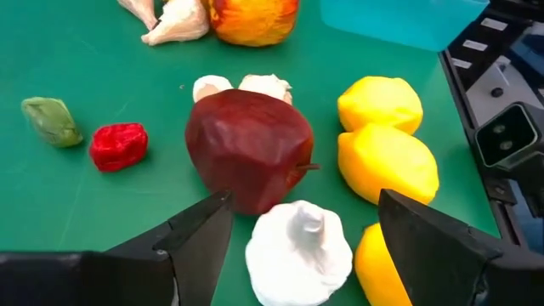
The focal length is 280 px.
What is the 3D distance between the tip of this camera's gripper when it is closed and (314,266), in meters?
0.042

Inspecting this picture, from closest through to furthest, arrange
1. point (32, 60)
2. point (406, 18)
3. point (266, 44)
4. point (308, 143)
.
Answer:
point (308, 143), point (32, 60), point (266, 44), point (406, 18)

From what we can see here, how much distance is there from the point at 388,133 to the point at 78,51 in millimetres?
254

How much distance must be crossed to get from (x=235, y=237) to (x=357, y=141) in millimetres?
98

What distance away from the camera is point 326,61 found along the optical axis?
0.975 ft

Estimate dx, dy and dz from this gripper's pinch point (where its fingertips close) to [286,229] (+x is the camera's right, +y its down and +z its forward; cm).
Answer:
(-0.4, 1.8, 3.0)

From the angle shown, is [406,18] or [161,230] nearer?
[161,230]

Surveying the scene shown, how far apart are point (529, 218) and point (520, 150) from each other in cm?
5.5

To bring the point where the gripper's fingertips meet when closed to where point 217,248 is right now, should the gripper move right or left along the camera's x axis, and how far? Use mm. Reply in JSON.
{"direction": "left", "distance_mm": 28}

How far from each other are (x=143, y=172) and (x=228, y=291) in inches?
3.52

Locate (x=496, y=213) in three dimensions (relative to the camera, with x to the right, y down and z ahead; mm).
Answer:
(173, 45, 212)

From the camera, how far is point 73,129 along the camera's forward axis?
0.551 ft

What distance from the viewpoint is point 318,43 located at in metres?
0.316

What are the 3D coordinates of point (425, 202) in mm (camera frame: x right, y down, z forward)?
(92, 28, 166)

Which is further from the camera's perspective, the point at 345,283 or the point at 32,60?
the point at 32,60

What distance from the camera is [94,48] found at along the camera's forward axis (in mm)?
236

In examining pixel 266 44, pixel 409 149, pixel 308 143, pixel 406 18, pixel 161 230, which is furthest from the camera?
pixel 406 18

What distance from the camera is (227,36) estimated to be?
10.14 inches

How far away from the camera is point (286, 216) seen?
14.3 centimetres

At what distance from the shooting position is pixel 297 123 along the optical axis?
149 mm

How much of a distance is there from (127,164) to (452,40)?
385mm

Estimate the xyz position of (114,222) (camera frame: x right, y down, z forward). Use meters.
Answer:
(-0.089, 0.037, 0.152)

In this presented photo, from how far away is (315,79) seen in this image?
273 mm

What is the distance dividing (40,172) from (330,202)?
0.589ft

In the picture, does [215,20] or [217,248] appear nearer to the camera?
[217,248]

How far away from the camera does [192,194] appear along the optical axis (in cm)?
17.2

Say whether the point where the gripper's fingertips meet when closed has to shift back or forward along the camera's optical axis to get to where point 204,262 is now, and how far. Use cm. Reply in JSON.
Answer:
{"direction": "back", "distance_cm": 3.3}
